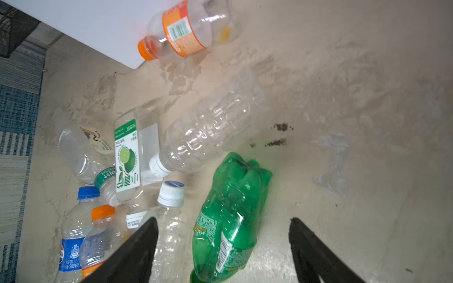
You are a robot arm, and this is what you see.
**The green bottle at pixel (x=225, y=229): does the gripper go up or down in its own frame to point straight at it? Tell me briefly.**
You'd move down.

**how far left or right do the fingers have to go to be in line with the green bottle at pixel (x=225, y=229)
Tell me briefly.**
3 millimetres right.

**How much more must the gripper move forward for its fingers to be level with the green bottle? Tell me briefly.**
38 millimetres.

